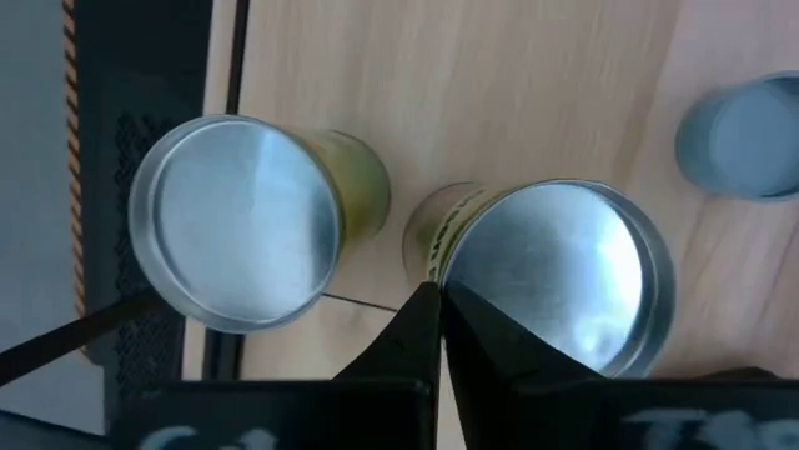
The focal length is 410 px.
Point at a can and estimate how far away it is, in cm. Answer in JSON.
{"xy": [259, 195], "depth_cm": 12.2}
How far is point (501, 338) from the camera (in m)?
0.072
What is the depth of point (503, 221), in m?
0.116
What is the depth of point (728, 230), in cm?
24.2
